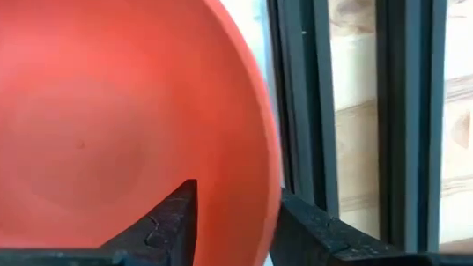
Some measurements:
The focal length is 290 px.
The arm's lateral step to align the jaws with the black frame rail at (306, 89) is 4.5 centimeters to the right.
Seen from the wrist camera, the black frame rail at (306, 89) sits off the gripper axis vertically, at 2.8 centimeters up.
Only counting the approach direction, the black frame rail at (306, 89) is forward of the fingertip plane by 5.9 centimeters.
